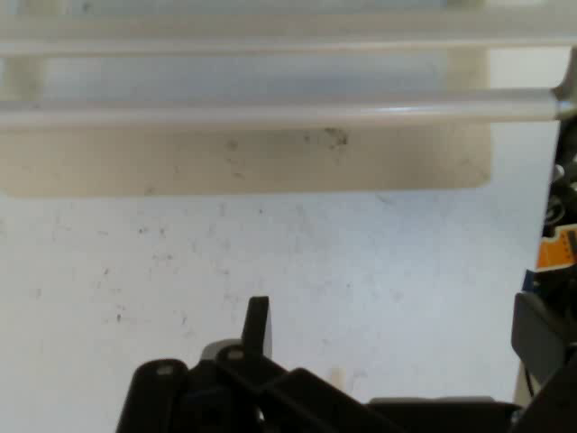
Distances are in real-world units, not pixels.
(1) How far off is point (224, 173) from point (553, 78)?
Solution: My estimate is 25.6 cm.
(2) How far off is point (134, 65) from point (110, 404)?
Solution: My estimate is 27.4 cm.
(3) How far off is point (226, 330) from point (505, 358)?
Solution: My estimate is 22.6 cm.
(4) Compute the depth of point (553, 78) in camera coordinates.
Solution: Depth: 40.8 cm.
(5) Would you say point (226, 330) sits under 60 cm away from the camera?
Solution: yes
